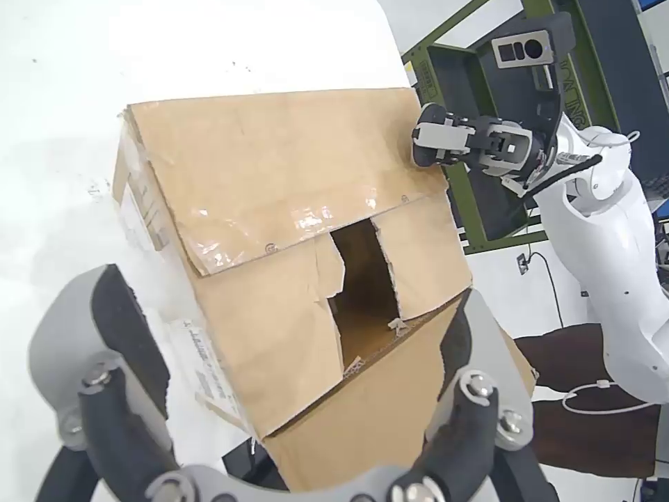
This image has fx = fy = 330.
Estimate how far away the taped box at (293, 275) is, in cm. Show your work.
Physical span ≈ 27.1 cm
Opposite edges: (283, 94), (303, 438)
Span in pixels = √((303 - 283)² + (438 - 94)²) = 345 px
Depth = focal length · physical span / span in pixels = 330 · 27.1 / 345 = 25.9 cm
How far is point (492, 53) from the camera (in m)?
1.15
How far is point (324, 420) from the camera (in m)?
0.26
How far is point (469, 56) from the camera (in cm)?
114.8
